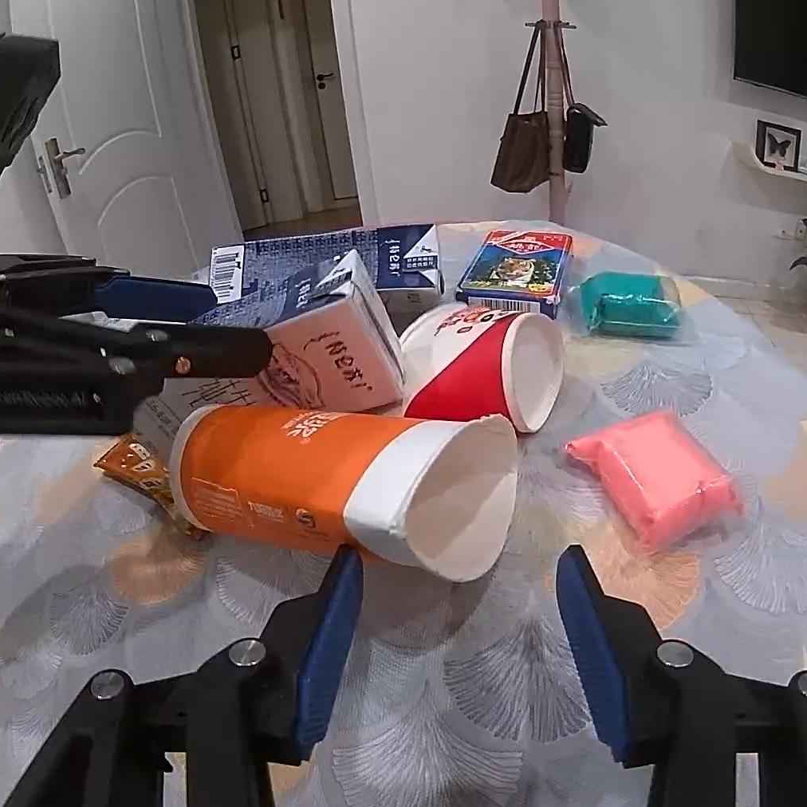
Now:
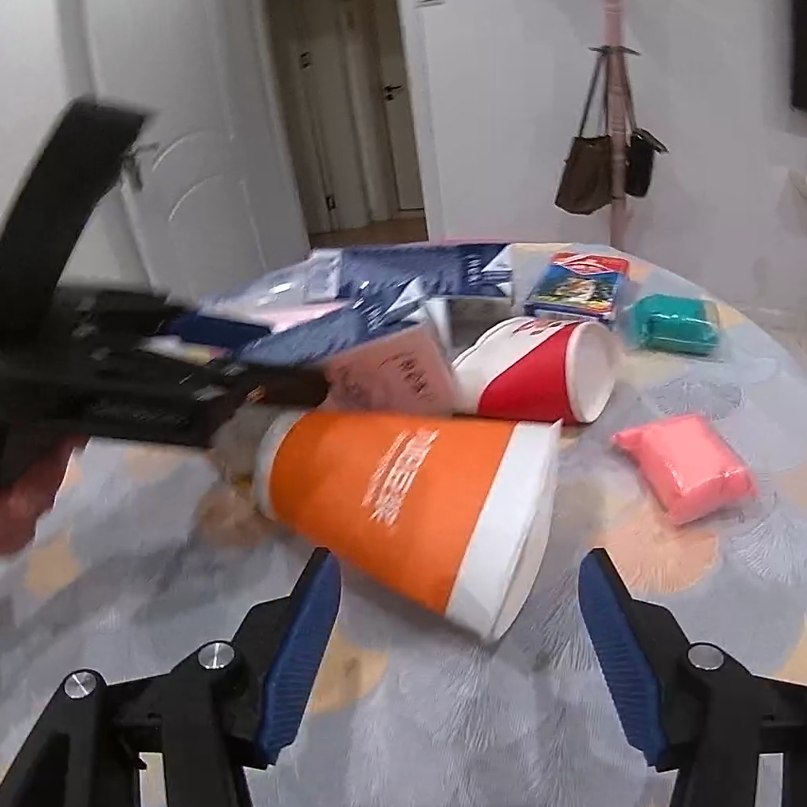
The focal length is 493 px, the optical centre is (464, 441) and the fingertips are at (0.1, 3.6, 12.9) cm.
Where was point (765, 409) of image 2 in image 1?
[740, 399]
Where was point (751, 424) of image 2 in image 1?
[725, 418]
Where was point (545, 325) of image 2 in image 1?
[475, 319]
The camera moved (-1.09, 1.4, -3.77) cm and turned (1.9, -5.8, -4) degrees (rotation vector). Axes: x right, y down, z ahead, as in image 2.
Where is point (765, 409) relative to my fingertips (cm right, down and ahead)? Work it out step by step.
In image 1: (740, 399)
Lens distortion: too large to triangulate
Estimated depth ≈ 23.6 cm
Right of the camera ≈ 16.7 cm
Down from the camera ≈ -1.8 cm
Offset = (right, down, depth) - fingertips = (16.7, -1.8, 23.6) - (0.1, 3.6, 12.9) = (16.6, -5.4, 10.7) cm
Between the fingers? no
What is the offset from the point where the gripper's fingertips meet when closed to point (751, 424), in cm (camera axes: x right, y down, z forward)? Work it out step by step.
In image 1: (725, 418)
Lens distortion: too large to triangulate
Estimated depth ≈ 23.1 cm
Right of the camera ≈ 15.3 cm
Down from the camera ≈ -0.9 cm
Offset = (right, down, depth) - fingertips = (15.3, -0.9, 23.1) - (0.1, 3.6, 12.9) = (15.2, -4.5, 10.2) cm
Between the fingers? no
